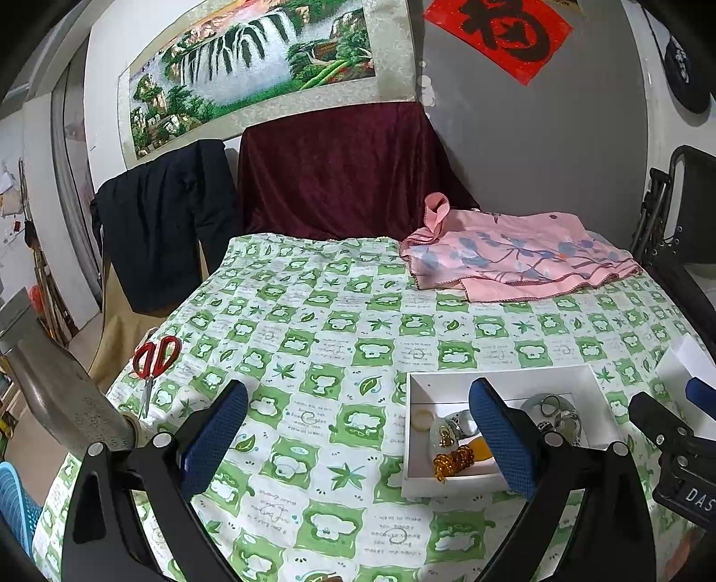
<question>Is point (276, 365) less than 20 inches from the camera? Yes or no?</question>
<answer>Yes.</answer>
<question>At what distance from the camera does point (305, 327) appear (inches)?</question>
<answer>13.8 inches.</answer>
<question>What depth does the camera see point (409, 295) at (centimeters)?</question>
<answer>38.3 centimeters.</answer>
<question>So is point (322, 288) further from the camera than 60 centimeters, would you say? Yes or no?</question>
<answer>No.</answer>
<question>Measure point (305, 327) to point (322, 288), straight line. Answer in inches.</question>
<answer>3.9 inches.</answer>
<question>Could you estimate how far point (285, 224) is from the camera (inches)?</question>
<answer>23.4 inches.</answer>
